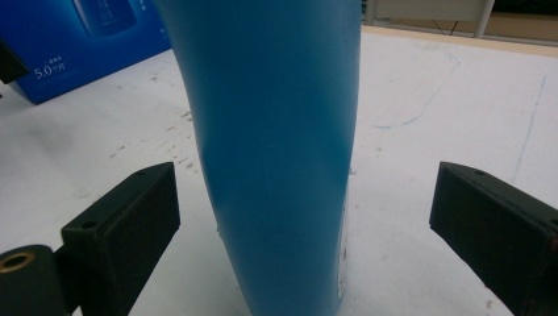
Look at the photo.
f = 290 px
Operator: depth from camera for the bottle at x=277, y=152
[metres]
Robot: 0.067 metres
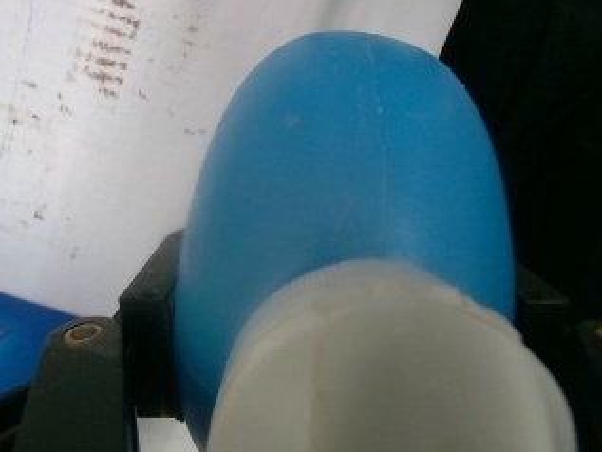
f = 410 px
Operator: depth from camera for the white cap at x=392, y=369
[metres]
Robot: 0.058 metres
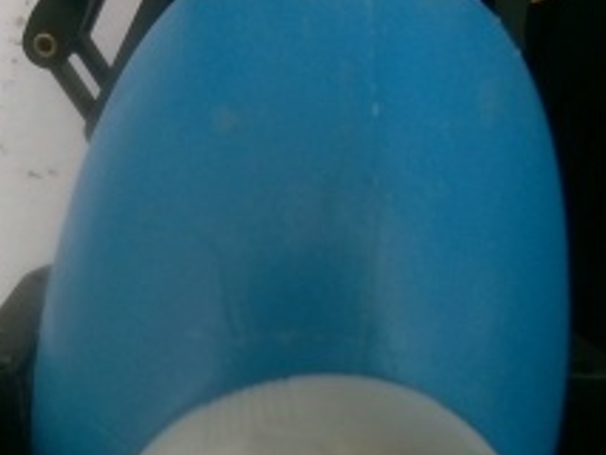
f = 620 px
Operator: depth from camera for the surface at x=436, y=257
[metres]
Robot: 0.064 metres
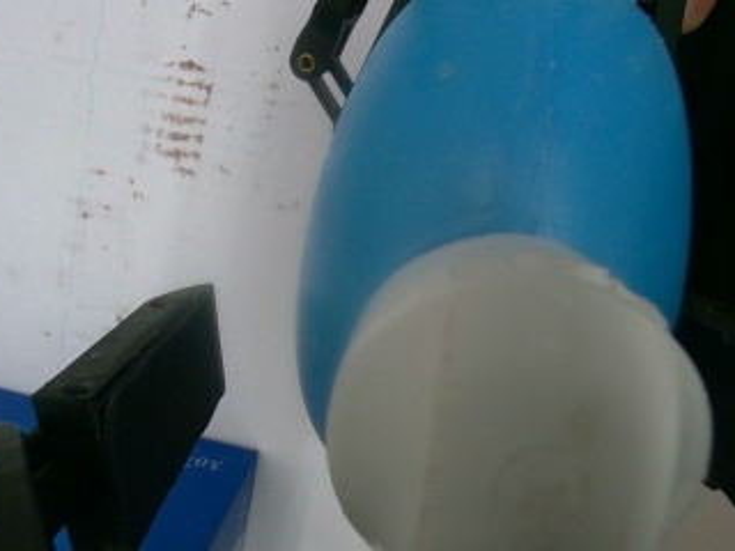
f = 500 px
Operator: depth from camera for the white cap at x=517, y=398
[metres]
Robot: 0.061 metres
